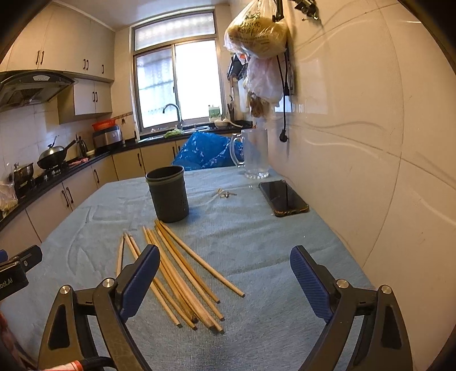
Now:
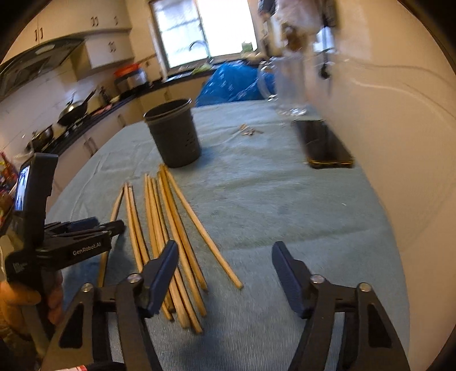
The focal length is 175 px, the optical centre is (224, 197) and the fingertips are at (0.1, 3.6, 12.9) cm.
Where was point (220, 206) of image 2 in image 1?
[215, 249]
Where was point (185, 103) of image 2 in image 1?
[179, 170]
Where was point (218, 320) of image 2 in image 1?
[232, 320]
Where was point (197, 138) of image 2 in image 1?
[187, 200]
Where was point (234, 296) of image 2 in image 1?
[240, 302]
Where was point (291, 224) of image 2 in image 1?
[269, 254]
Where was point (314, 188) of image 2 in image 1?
[281, 230]
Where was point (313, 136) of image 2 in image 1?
[276, 194]
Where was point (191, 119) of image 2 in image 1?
[183, 184]
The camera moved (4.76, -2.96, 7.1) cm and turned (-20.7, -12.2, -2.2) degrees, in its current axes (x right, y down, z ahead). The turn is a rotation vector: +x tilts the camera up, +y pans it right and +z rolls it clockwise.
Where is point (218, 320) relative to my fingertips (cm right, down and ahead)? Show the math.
In image 1: (232, 320)
Lens distortion: significant, but it mostly cancels in the depth
With the camera's turn undone = (232, 320) rotated by (20.7, 12.2, 2.2) degrees = (263, 245)
Shift in y = 245 - 320 = -75 px
Pixels from centre = 245 - 197 = 48 px
Depth = (focal length * move down - pixels from centre * move ahead) / shift = (175 * (-2.96) - 48 * 7.1) / (-75) = (-518 - 340.8) / (-75) = -858.8 / (-75) = 11.5 cm
Right of the camera: about -0.5 cm
Down from the camera: about 9.9 cm
Offset = (right, down, depth) - fingertips = (-0.5, 9.9, 11.5) - (0.1, 3.6, 12.9) = (-0.6, 6.3, -1.4) cm
If I closed now, would that point be between the fingertips? no
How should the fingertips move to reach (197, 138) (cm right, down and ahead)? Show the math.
In image 1: (187, 200)
Lens distortion: small
With the camera's turn undone = (187, 200) rotated by (20.7, 12.2, 2.2) degrees = (225, 134)
Shift in x = 225 - 197 = 28 px
Pixels from centre = 225 - 224 = 1 px
Depth = (focal length * move right - pixels from centre * move ahead) / shift = (175 * 4.76 - 1 * 7.1) / 28 = (833 - 7.1) / 28 = 825.9 / 28 = 29.5 cm
Right of the camera: about -4.8 cm
Down from the camera: about -10.3 cm
Offset = (right, down, depth) - fingertips = (-4.8, -10.3, 29.5) - (0.1, 3.6, 12.9) = (-4.9, -13.9, 16.6) cm
If I closed now, would that point be between the fingertips? no
